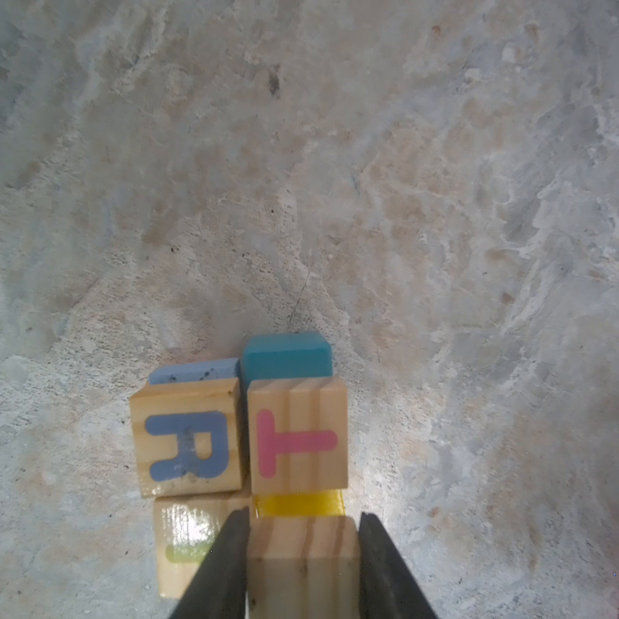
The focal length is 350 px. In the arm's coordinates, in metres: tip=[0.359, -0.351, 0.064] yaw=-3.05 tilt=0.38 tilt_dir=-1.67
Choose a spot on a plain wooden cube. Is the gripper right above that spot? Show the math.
Plain wooden cube: pixel (303, 568)
Spot straight below the gripper: (297, 530)
Error right in the picture ≈ 0.000 m
Error up in the picture ≈ 0.003 m
Picture right, in the arm's axes = (cos(yaw), sin(yaw)) = (cos(-3.05), sin(-3.05)) = (-0.996, -0.091)
Picture up, in the arm's axes = (-sin(yaw), cos(yaw)) = (0.091, -0.996)
Move = error right · picture right + error up · picture up = 0.000 · (-0.996, -0.091) + 0.003 · (0.091, -0.996) = (0.000, -0.003) m
Goal = tip + move = (0.359, -0.351) + (0.000, -0.003) = (0.359, -0.354) m
Distance to move = √(0.000² + (-0.003)²) = 0.003 m
Lined up (within 0.02 m)? 0.003 < 0.02, so yes
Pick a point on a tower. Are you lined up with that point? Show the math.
Tower: pixel (192, 450)
Spot straight below the gripper: (297, 530)
Error right in the picture ≈ -0.030 m
Error up in the picture ≈ 0.018 m
Picture right, in the arm's axes = (cos(yaw), sin(yaw)) = (cos(-3.05), sin(-3.05)) = (-0.996, -0.091)
Picture up, in the arm's axes = (-sin(yaw), cos(yaw)) = (0.091, -0.996)
Move = error right · picture right + error up · picture up = -0.030 · (-0.996, -0.091) + 0.018 · (0.091, -0.996) = (0.032, -0.015) m
Goal = tip + move = (0.359, -0.351) + (0.032, -0.015) = (0.391, -0.366) m
Distance to move = √(0.032² + (-0.015)²) = 0.035 m
Lined up (within 0.02 m)? 0.035 ≥ 0.02, so no
